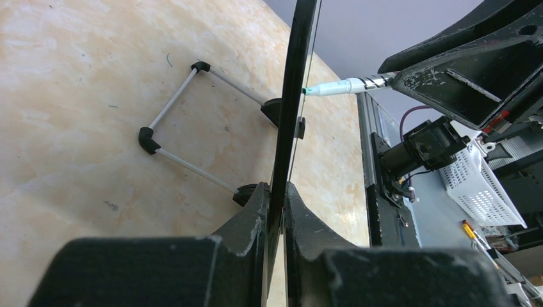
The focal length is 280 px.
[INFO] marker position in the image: (x=339, y=86)
